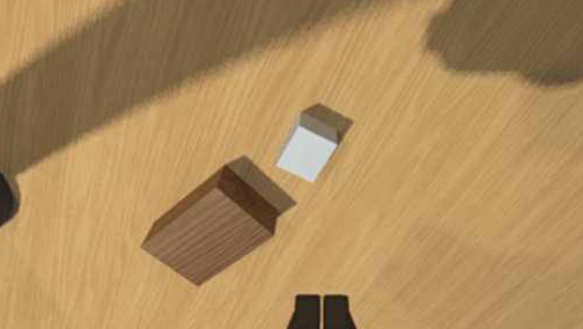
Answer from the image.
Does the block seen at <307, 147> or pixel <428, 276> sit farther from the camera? Pixel <428, 276>
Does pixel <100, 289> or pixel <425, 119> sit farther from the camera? Pixel <100, 289>
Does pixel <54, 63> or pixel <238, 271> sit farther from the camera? Pixel <238, 271>
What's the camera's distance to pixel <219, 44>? 22.1 cm
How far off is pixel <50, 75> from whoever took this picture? 23.8 cm
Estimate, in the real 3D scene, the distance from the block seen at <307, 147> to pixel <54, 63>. 15.1 cm
